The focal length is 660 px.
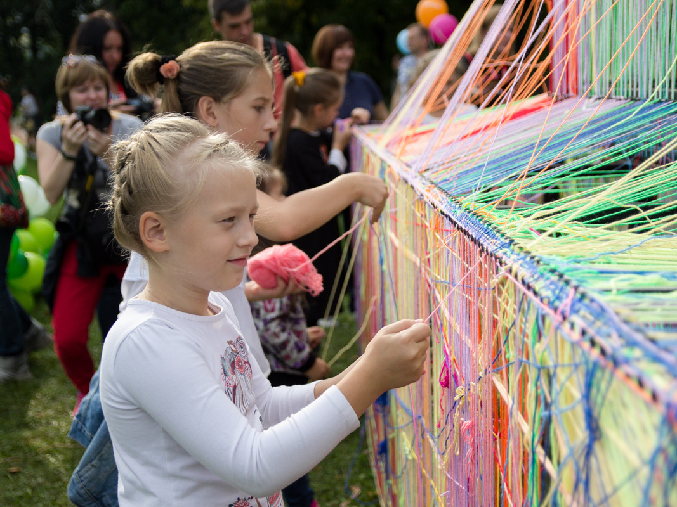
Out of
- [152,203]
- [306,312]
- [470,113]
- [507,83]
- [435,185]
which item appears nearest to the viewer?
[152,203]

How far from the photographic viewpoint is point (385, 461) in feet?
7.57

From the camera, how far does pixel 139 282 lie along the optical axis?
156 cm

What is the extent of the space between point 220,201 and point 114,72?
270 cm

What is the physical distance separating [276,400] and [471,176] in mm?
621

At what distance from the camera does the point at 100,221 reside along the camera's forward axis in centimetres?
271

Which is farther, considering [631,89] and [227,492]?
[631,89]

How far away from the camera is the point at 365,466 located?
286 cm

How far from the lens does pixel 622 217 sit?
147 cm

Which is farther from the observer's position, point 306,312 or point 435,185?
point 306,312

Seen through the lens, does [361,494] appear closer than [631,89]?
No

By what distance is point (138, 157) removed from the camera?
117 centimetres

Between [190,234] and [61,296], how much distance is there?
1.91 m

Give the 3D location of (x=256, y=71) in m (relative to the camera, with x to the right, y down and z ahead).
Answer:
(-0.23, -0.50, 1.83)

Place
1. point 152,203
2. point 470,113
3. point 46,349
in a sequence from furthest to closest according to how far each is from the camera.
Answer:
point 46,349 → point 470,113 → point 152,203

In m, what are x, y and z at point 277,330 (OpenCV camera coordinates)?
(-0.20, 0.26, 2.20)

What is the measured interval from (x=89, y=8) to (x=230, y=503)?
21639 mm

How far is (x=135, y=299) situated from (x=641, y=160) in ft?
3.93

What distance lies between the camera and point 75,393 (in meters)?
3.68

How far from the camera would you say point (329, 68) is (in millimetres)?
4751

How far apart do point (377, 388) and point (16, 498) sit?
7.60ft

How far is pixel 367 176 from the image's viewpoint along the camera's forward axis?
5.59 ft

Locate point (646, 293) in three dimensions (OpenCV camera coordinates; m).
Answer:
(0.33, 0.04, 0.69)
